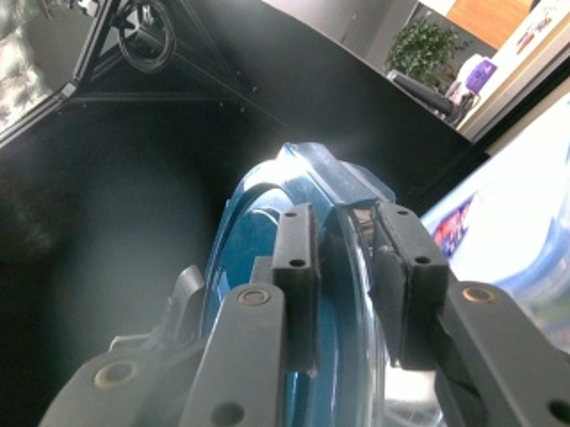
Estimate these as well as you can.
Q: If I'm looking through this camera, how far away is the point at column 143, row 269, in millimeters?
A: 1348 mm
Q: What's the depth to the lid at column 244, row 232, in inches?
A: 8.5 in
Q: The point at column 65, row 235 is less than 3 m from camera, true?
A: yes
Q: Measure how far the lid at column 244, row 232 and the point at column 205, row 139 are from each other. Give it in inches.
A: 55.8 in
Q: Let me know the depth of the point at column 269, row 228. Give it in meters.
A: 0.197 m
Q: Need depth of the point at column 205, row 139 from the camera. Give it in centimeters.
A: 156.9 cm
